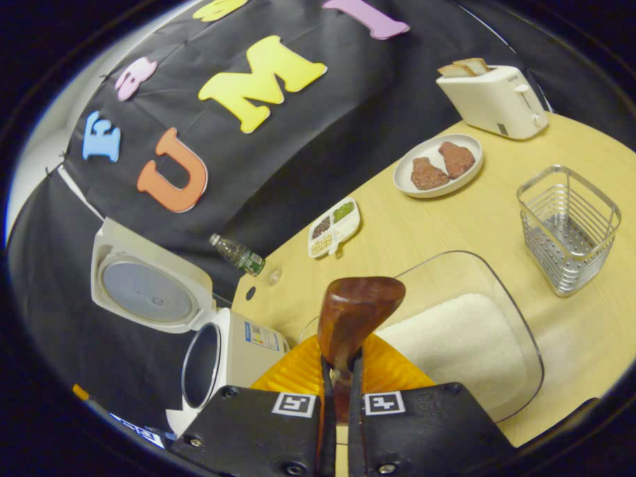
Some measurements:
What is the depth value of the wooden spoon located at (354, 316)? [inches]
Around 3.0 in
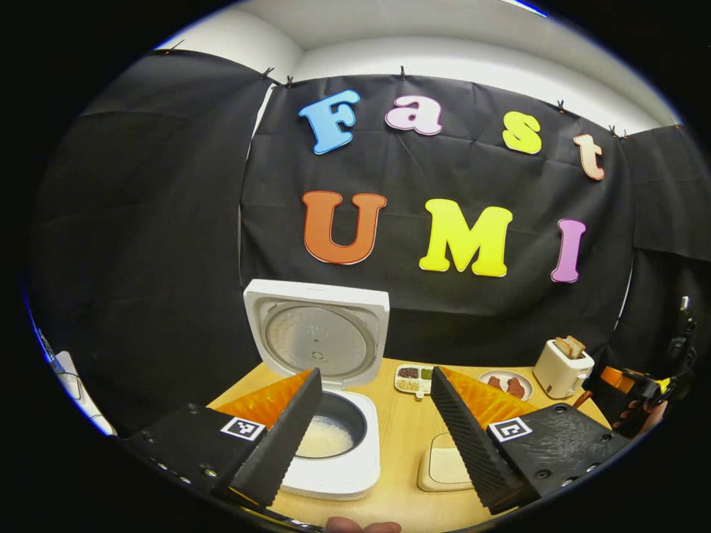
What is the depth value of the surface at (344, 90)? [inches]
Around 29.1 in
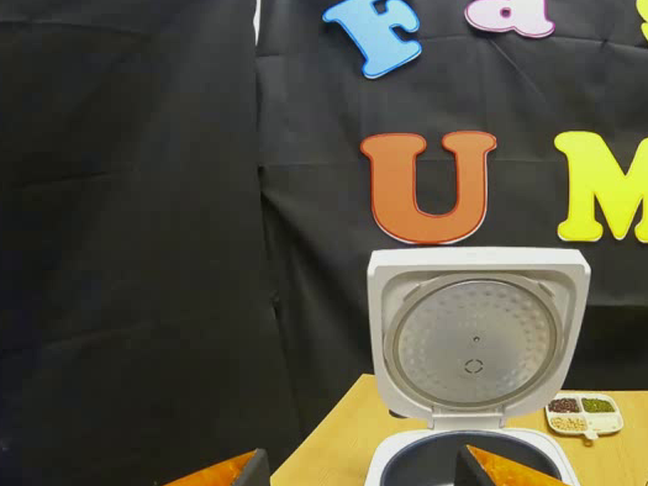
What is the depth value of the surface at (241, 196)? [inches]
Around 35.5 in
